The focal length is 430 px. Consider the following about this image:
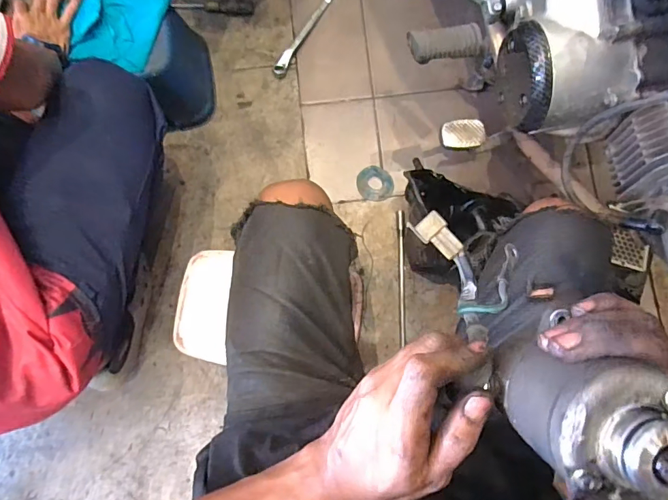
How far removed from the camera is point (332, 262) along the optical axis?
56.0 centimetres

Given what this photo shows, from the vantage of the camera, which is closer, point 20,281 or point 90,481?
point 20,281

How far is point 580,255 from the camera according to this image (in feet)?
1.450

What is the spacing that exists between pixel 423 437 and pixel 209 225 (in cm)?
70.9

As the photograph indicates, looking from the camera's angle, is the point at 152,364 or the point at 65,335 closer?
the point at 65,335

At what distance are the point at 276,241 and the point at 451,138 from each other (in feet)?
0.843

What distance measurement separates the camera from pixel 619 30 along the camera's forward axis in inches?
17.30

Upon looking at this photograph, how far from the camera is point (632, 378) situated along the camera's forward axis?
6.53 inches

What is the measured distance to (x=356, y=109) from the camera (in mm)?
886

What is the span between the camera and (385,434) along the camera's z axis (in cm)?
23.3

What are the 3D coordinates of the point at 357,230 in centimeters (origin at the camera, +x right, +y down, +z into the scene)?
(4.6, -3.8, 83.4)

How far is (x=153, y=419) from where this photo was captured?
0.813m

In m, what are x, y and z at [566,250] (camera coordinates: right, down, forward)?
(0.246, 0.001, 0.441)

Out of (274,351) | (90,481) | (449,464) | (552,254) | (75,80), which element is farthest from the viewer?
(90,481)

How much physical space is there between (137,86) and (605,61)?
60.4cm

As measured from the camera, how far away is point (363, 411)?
0.245 meters

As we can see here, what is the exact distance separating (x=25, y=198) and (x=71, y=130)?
98 millimetres

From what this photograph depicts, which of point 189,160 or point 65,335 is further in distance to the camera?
point 189,160

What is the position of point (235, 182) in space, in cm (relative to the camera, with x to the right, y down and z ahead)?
(-18.9, -13.1, 86.3)

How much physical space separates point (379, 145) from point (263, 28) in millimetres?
348

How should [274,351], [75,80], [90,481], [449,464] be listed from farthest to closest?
[90,481], [75,80], [274,351], [449,464]

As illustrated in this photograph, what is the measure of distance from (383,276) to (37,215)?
53.3 centimetres

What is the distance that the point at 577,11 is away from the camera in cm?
46.4
